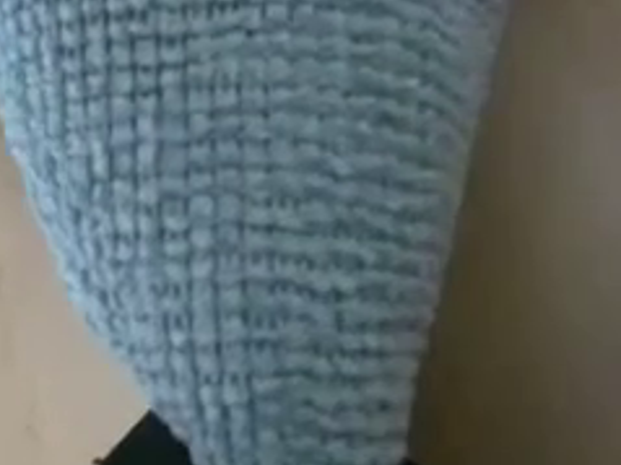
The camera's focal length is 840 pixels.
Input: What's the distance to the spot at 604,263 from the camera position?
1) 15 in
2) 2 in
3) 8 in
4) 4 in
Output: 4)
Input: What's the distance to the spot at 97,110 from the camera position (inches)? A rough figure will do.
Output: 3 in
Input: What's the distance to the spot at 505,411 from the camera position?
1) 4 in
2) 8 in
Output: 1)
Input: What's the distance to the spot at 222,219 from the camera position?
1) 3 in
2) 6 in
Output: 1)
